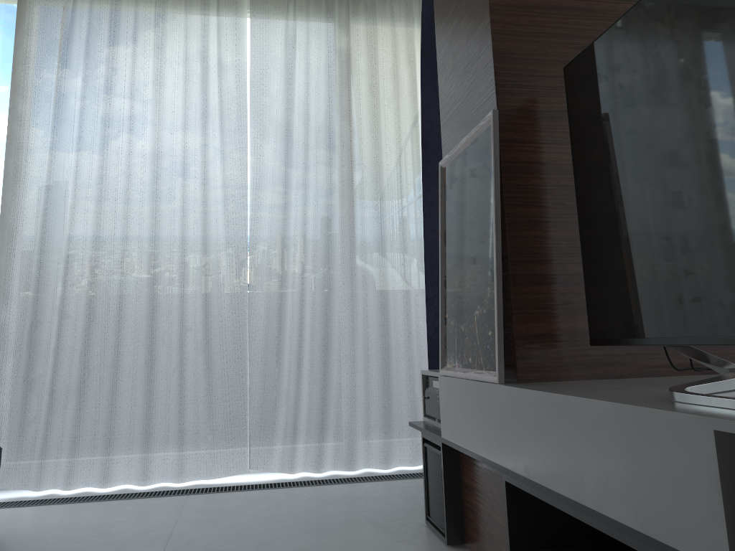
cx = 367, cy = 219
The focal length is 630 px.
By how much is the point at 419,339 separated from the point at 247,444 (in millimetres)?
983

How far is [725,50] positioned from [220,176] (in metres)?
2.52

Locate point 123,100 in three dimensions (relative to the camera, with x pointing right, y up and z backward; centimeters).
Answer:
(-124, 61, -323)

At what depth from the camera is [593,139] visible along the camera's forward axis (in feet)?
4.89

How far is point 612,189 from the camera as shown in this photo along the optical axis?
1.41 meters

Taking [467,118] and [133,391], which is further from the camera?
[133,391]

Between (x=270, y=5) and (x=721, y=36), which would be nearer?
(x=721, y=36)

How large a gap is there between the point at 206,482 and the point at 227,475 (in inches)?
4.2

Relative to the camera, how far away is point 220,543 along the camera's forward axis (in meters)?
2.02

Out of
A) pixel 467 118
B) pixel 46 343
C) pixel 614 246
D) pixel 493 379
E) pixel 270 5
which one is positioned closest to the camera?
pixel 614 246

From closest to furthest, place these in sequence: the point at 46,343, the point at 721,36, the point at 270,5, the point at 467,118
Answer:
the point at 721,36
the point at 467,118
the point at 46,343
the point at 270,5

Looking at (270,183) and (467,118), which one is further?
(270,183)

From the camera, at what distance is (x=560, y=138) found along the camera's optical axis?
1.70 m

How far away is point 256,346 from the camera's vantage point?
3.09 m

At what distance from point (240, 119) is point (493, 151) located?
76.1 inches

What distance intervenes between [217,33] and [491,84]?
6.71 ft

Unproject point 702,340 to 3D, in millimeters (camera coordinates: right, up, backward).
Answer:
(592, -215, -1120)

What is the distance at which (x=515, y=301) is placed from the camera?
1.59m

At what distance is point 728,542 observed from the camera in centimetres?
79

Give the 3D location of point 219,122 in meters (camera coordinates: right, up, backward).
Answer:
(-0.76, 0.50, -3.25)

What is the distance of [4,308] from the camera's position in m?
2.91

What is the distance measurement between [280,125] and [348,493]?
1811 mm

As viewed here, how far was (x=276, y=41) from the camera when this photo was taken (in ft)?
11.3
